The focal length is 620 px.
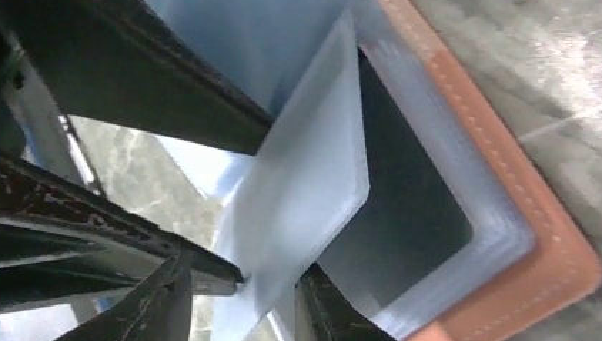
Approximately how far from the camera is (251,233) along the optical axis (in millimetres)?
170

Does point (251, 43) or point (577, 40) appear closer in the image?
point (577, 40)

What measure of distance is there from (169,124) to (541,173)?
10.7 centimetres

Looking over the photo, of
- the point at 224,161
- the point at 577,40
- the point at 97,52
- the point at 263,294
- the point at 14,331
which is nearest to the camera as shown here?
the point at 577,40

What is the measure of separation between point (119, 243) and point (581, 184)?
9.8cm

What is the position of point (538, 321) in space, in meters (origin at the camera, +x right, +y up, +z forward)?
(0.051, -0.033, 0.136)

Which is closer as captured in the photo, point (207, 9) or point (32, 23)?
point (32, 23)

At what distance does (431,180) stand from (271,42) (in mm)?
62

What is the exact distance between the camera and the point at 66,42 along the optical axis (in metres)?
0.169

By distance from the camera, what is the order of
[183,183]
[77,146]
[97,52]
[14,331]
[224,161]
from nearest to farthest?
1. [97,52]
2. [224,161]
3. [183,183]
4. [77,146]
5. [14,331]

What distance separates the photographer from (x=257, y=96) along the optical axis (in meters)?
0.182

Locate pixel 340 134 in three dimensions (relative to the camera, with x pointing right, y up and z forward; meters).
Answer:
(0.008, 0.007, 0.131)

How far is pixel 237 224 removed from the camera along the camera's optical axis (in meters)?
0.186

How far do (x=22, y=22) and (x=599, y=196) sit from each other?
149 mm

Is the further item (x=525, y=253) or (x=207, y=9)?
(x=207, y=9)

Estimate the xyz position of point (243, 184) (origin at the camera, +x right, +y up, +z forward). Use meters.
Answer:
(-0.019, -0.005, 0.194)

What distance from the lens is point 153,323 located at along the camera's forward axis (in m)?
0.097

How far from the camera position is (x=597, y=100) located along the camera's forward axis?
0.118 meters

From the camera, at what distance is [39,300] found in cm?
16.0

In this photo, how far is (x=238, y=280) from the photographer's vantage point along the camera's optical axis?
0.158 meters

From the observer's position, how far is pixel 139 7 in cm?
16.2

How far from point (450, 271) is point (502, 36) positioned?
1.97 inches

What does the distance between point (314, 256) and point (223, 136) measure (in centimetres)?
6.8
